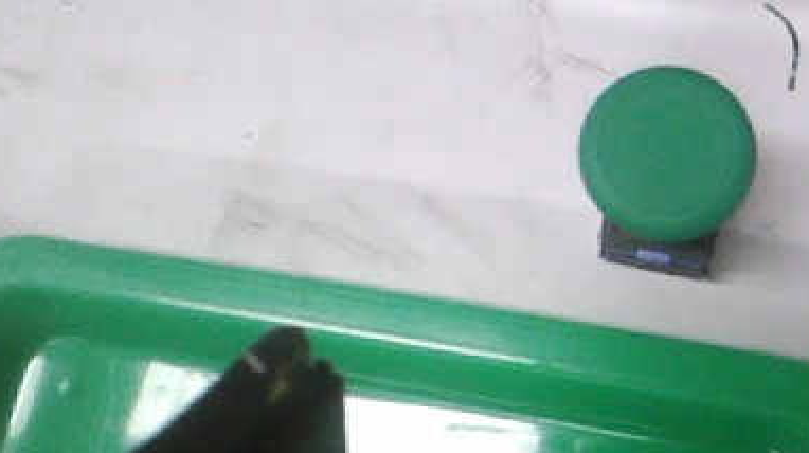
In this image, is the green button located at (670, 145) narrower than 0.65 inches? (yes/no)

No.

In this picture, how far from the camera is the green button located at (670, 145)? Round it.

Depth: 9 inches.

